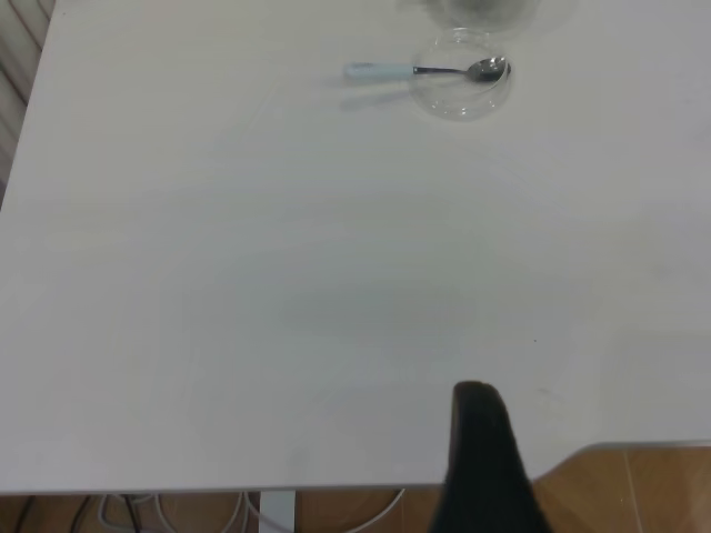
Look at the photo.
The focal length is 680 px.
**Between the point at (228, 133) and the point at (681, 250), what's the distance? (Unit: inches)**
Close to 14.3 inches.

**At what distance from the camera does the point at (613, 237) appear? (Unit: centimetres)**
51.0 centimetres.

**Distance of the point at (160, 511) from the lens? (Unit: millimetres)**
That's 1214 millimetres.

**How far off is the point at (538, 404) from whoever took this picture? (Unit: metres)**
That's 0.459 metres.

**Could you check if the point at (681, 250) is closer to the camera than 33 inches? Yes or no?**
Yes

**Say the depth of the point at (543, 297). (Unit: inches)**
The camera is 19.4 inches from the point at (543, 297).

